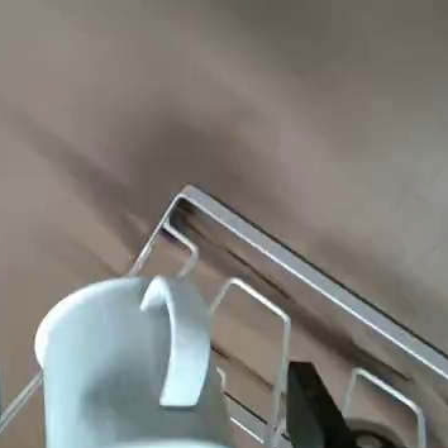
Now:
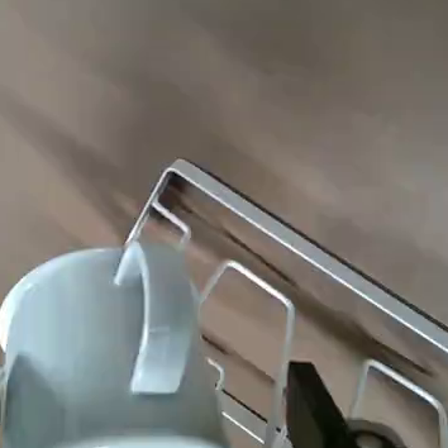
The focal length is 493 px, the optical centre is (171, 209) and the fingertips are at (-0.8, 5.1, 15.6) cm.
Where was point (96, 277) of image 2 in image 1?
[125, 305]
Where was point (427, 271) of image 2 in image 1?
[410, 291]
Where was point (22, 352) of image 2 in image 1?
[60, 370]
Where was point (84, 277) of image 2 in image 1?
[114, 306]
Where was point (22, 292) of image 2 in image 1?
[57, 318]
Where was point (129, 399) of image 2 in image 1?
[160, 415]
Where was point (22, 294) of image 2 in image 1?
[57, 319]
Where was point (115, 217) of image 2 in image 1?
[128, 235]
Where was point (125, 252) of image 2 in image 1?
[151, 283]
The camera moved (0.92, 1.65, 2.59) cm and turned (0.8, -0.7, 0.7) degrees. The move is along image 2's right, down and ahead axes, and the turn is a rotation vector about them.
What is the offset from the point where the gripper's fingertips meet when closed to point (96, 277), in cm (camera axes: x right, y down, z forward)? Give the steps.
Match in image 1: (125, 305)
Lens distortion: small
Without the rotation = (125, 305) rotated by (-0.8, 0.7, -0.7) degrees = (132, 313)
Parallax in x = 132 − 96 = 36 px
Pixels from centre = 132 − 171 = -39 px
Depth = (focal length × move right − pixels from centre × move ahead) / parallax = (493 × 0.92 − (-39) × 2.59) / 36 = (453.56 − (-101.01)) / 36 = 554.57 / 36 = 15.4 cm
Right of the camera = (x − centre x) × depth / focal length = (96 − 171) × 15.4 / 493 = -2.3 cm
Down from the camera = (y − centre y) × depth / focal length = (277 − 209) × 15.4 / 493 = 2.1 cm
Offset = (right, down, depth) − fingertips = (-2.3, 2.1, 15.4) − (-0.8, 5.1, 15.6) = (-1.5, -3.0, -0.2) cm
Between the fingers? no
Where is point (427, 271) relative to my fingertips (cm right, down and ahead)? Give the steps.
Match in image 1: (410, 291)
Lens distortion: small
Without the rotation = (410, 291) rotated by (-0.8, 0.7, -0.7) degrees = (419, 296)
Parallax in y = 296 − 271 = 25 px
Pixels from centre = 296 − 209 = 87 px
Depth = (focal length × move down − pixels from centre × move ahead) / parallax = (493 × 1.65 − 87 × 2.59) / 25 = (813.45 − 225.33) / 25 = 588.12 / 25 = 23.5 cm
Right of the camera = (x − centre x) × depth / focal length = (427 − 171) × 23.5 / 493 = 12.2 cm
Down from the camera = (y − centre y) × depth / focal length = (271 − 209) × 23.5 / 493 = 3.0 cm
Offset = (right, down, depth) − fingertips = (12.2, 3.0, 23.5) − (-0.8, 5.1, 15.6) = (13.0, -2.1, 7.9) cm
Between the fingers? no
